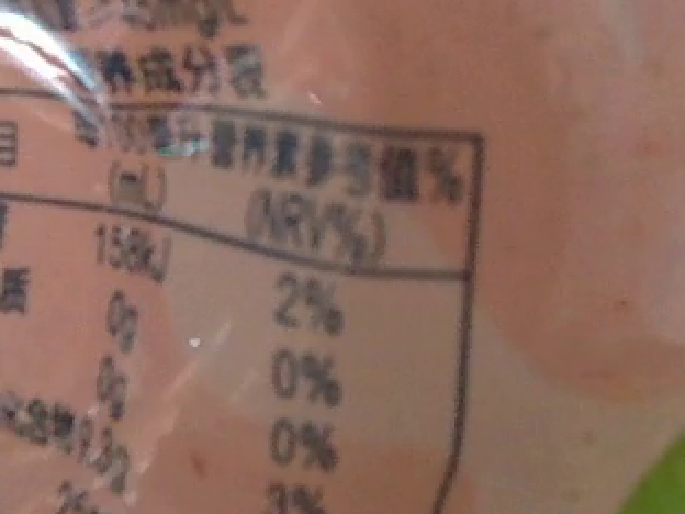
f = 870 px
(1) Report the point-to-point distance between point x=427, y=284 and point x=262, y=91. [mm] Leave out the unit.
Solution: 15
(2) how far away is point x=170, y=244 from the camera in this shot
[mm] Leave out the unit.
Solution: 52
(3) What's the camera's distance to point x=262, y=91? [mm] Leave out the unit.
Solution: 49
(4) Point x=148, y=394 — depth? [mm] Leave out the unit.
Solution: 53
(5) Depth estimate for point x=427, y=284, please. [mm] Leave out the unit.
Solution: 51
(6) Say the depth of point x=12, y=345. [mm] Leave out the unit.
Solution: 55
